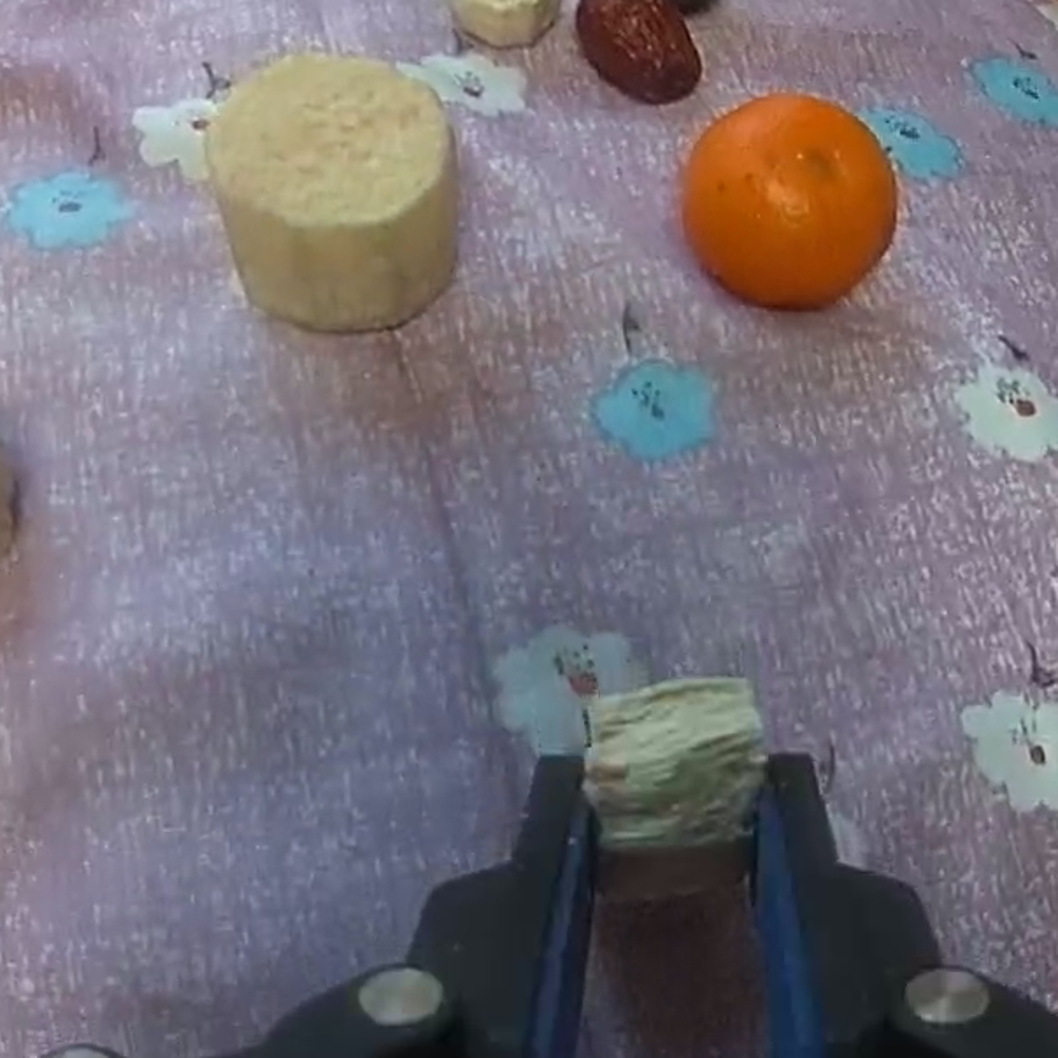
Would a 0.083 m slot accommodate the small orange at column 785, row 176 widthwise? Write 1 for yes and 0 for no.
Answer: 1
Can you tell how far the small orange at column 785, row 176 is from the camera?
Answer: roughly 0.159 m
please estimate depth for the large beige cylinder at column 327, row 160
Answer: roughly 0.141 m
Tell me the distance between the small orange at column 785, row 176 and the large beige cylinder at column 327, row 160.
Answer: roughly 0.068 m
